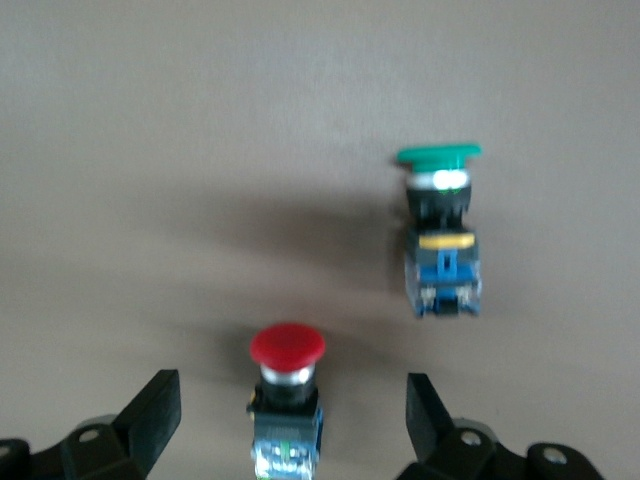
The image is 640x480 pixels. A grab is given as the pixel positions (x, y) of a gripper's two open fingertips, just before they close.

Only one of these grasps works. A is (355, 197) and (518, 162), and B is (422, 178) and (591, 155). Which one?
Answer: A

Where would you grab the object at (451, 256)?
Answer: [[383, 228], [484, 223]]

